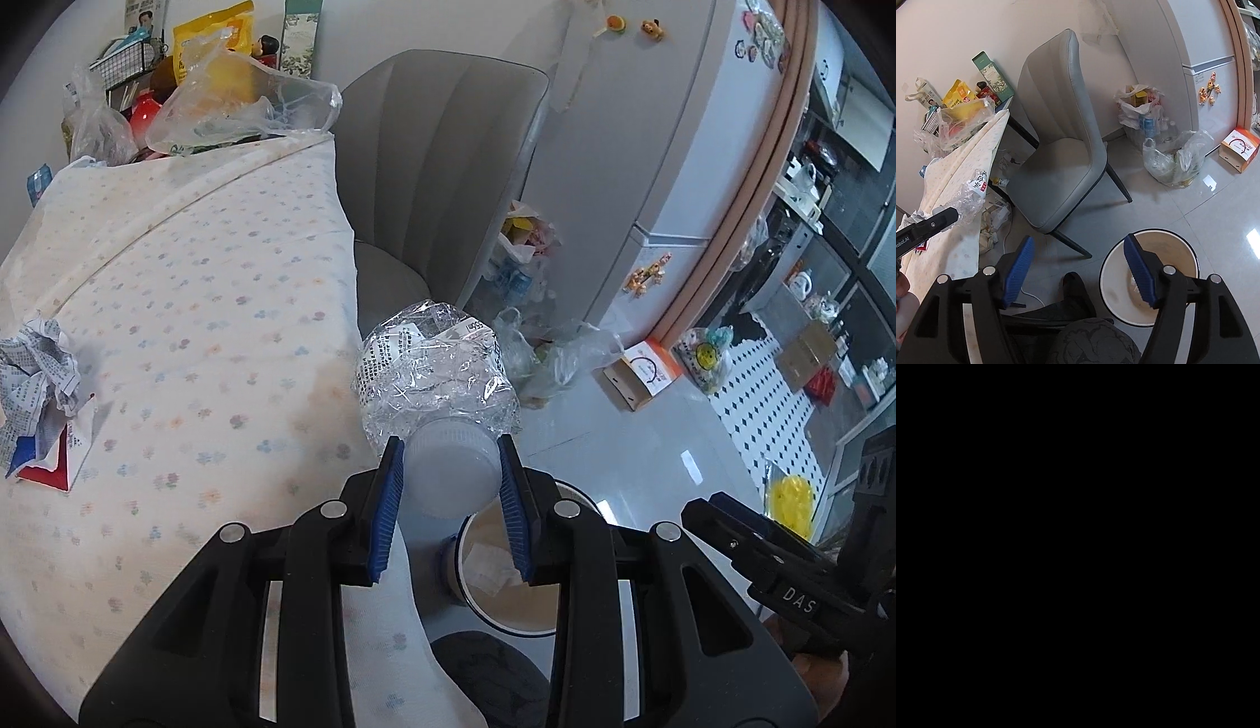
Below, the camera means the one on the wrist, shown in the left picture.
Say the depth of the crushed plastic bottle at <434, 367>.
approx. 14.0 centimeters
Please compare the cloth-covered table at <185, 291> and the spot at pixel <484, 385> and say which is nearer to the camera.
the spot at pixel <484, 385>
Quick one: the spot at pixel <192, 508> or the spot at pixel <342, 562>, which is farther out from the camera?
the spot at pixel <192, 508>
